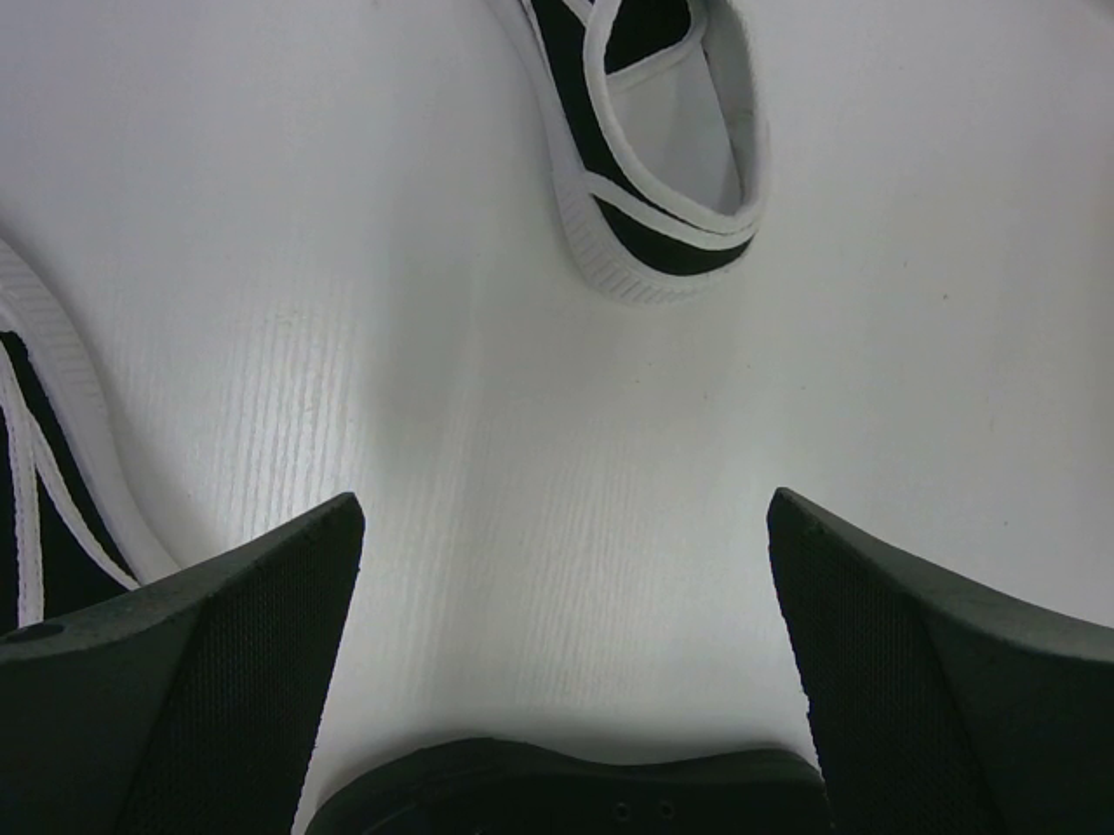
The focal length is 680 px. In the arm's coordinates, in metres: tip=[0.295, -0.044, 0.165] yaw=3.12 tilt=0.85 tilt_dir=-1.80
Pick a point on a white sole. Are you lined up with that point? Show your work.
White sole: at (60, 357)
Spot straight below the gripper: (484, 446)
Error right in the picture ≈ -0.156 m
Error up in the picture ≈ 0.038 m
Picture right, in the arm's axes = (cos(yaw), sin(yaw)) = (cos(3.12), sin(3.12)) = (-1.000, 0.022)
Picture up, in the arm's axes = (-sin(yaw), cos(yaw)) = (-0.022, -1.000)
Move = error right * picture right + error up * picture up = -0.156 * (-1.000, 0.022) + 0.038 * (-0.022, -1.000) = (0.155, -0.041) m
Goal = tip + move = (0.295, -0.044) + (0.155, -0.041) = (0.450, -0.085) m
Length of the move = sqrt(0.155^2 + (-0.041)^2) = 0.160 m
Lined up (within 0.02 m)? 0.160 >= 0.02, so no
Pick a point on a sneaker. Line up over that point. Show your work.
Sneaker: at (79, 547)
Spot straight below the gripper: (484, 446)
Error right in the picture ≈ -0.137 m
Error up in the picture ≈ -0.026 m
Picture right, in the arm's axes = (cos(yaw), sin(yaw)) = (cos(3.12), sin(3.12)) = (-1.000, 0.022)
Picture up, in the arm's axes = (-sin(yaw), cos(yaw)) = (-0.022, -1.000)
Move = error right * picture right + error up * picture up = -0.137 * (-1.000, 0.022) + (-0.026) * (-0.022, -1.000) = (0.138, 0.023) m
Goal = tip + move = (0.295, -0.044) + (0.138, 0.023) = (0.433, -0.021) m
Length of the move = sqrt(0.138^2 + 0.023^2) = 0.140 m
Lined up before moving (within 0.02 m)? 0.140 >= 0.02, so no
